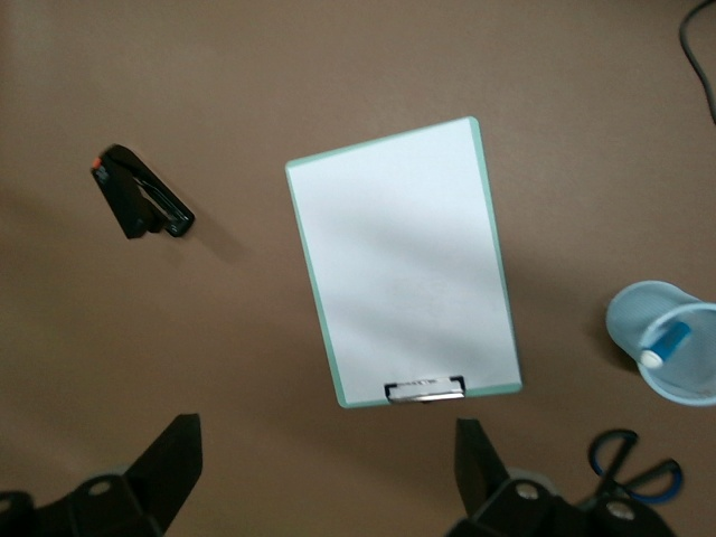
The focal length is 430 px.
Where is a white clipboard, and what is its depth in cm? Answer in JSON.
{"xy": [396, 215], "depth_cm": 49.0}
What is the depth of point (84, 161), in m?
0.57
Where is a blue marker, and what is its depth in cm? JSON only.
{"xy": [652, 358], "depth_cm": 35.0}
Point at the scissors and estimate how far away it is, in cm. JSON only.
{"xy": [610, 487], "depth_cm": 48.4}
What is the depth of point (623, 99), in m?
0.42
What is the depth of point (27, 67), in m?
0.57
